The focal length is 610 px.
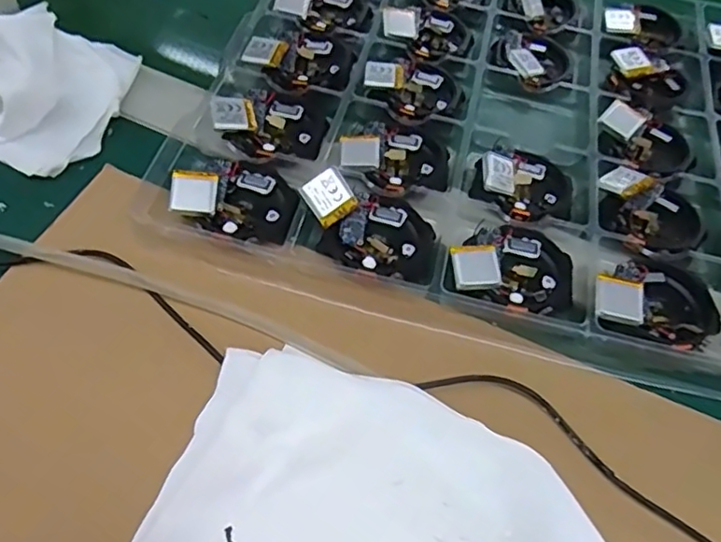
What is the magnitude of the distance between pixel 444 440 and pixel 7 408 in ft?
0.633

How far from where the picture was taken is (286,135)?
1.121 feet

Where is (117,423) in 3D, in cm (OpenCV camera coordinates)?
(-12.0, 7.5, 30.0)

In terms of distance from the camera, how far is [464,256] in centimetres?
28.8

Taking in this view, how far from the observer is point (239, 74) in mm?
349

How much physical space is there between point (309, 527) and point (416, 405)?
0.208 ft

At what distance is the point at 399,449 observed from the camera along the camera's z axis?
0.244 metres

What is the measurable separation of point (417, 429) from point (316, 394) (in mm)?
44

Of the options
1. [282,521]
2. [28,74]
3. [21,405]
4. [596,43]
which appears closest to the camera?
[282,521]

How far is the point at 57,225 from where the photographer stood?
30.1 cm

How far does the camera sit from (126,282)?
280 mm

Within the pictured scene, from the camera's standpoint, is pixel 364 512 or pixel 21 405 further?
pixel 21 405

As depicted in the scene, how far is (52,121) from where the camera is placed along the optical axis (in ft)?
1.082

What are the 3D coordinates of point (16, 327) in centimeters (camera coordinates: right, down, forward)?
(-15.4, 2.5, 27.2)

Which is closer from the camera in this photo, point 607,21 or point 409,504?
point 409,504

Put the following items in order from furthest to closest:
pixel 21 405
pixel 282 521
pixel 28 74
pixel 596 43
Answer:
pixel 596 43 → pixel 28 74 → pixel 21 405 → pixel 282 521

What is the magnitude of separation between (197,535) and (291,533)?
0.034m

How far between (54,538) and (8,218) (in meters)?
0.155

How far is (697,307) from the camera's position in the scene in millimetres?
291

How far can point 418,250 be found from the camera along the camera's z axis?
11.93 inches

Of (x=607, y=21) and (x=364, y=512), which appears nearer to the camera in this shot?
(x=364, y=512)

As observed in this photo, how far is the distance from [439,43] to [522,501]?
0.290 meters

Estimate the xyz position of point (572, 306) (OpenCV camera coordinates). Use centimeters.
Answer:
(10.2, 1.7, 29.2)
